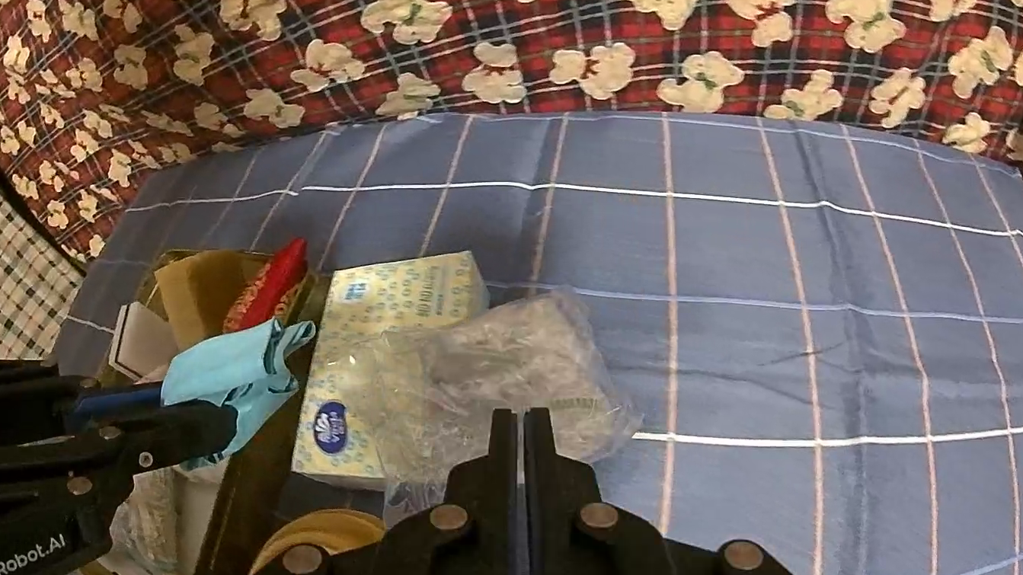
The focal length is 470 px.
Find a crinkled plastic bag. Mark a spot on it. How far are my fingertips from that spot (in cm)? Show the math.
Where the fingertips would meet: at (517, 429), depth: about 12.9 cm
Crinkled plastic bag: at (429, 397), depth: about 13.5 cm
Ahead = object depth - fingertip depth = 13.5 - 12.9 = 0.6 cm
Right of the fingertips: about -2.6 cm
Down from the fingertips: about -0.8 cm
Total distance = sqrt(ahead^2 + right^2 + down^2) = sqrt(0.6^2 + (-2.6)^2 + (-0.8)^2) = 2.8 cm
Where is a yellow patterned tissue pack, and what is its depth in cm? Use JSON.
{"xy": [417, 294], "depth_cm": 25.1}
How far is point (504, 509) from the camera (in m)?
0.082
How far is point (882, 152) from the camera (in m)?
0.316
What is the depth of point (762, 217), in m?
0.306
